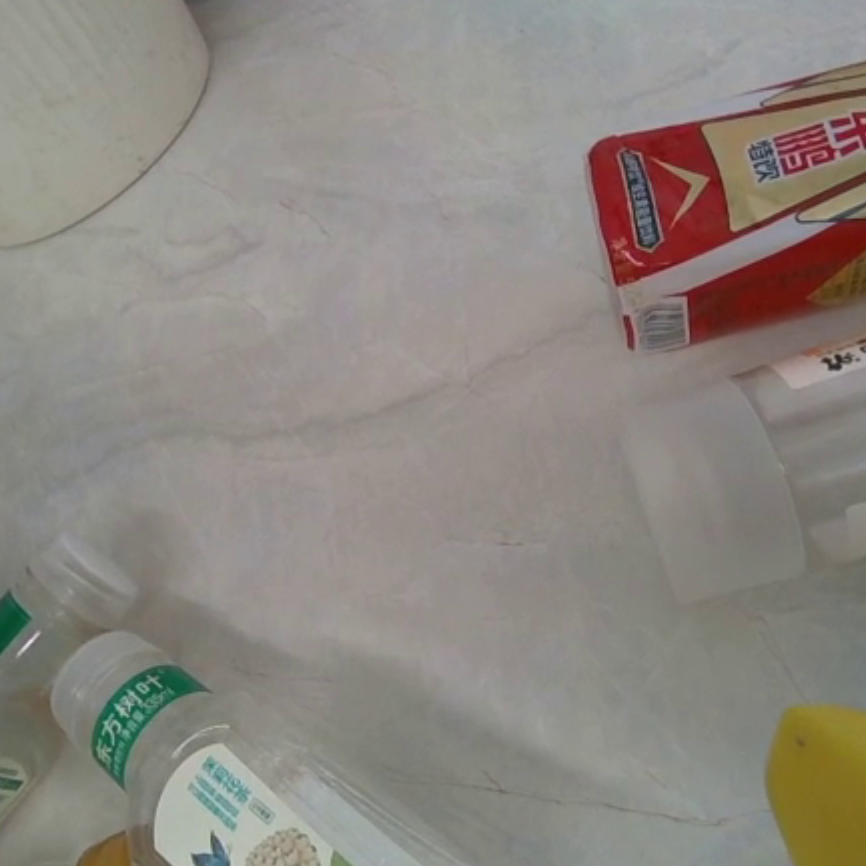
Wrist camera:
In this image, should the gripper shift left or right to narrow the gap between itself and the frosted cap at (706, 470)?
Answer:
right
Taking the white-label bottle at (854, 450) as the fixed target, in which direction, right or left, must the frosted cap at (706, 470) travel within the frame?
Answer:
right
